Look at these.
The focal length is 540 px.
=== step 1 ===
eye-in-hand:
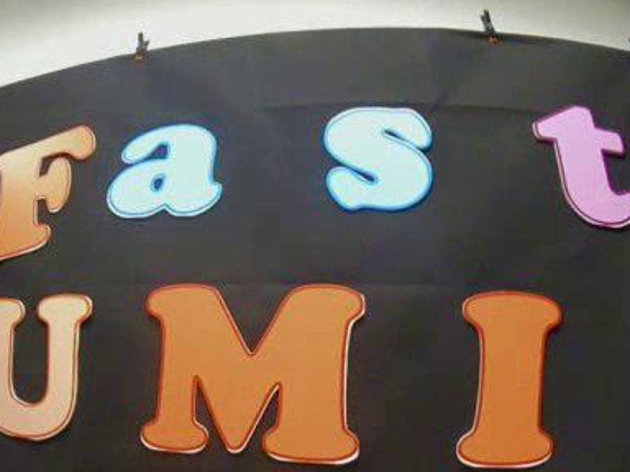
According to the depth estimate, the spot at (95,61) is 45.1 in from the camera.
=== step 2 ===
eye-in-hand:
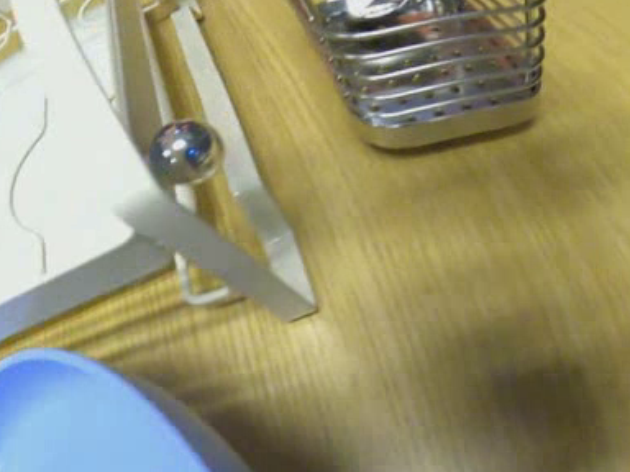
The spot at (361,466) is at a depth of 5.6 in.
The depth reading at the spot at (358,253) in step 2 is 7.0 in.
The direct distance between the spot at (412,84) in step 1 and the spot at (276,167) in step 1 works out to 13.0 in.
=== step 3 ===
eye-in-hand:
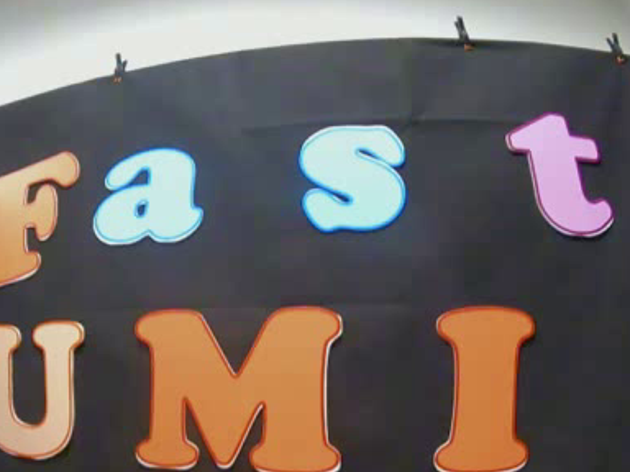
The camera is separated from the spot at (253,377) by 31.7 in.
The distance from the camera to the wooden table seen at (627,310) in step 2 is 5.6 in.
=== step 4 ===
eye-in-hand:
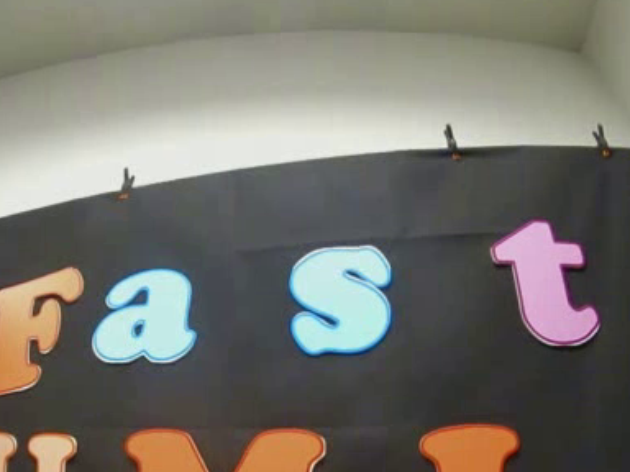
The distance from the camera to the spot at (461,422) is 30.3 in.
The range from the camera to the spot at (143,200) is 47.8 in.
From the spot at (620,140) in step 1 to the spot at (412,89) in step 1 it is 16.1 in.
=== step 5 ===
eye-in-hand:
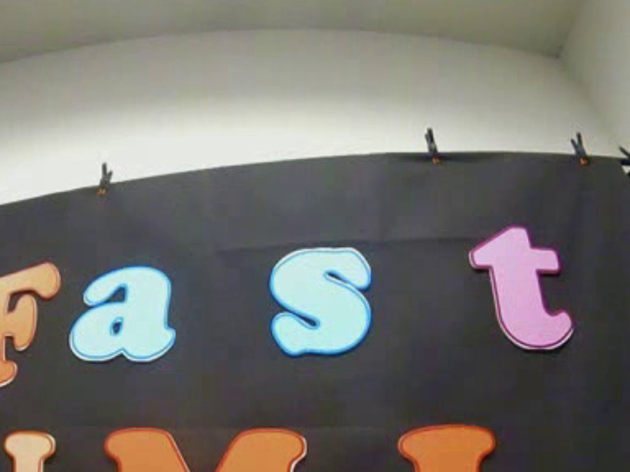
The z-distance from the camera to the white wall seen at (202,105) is 69.7 in.
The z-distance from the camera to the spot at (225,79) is 74.1 in.
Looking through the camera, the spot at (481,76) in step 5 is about 78.2 in away.
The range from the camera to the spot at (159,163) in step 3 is 39.7 in.
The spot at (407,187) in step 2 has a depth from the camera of 7.3 in.
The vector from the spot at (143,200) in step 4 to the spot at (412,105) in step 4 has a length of 39.6 in.
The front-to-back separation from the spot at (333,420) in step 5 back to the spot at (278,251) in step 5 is 9.3 in.
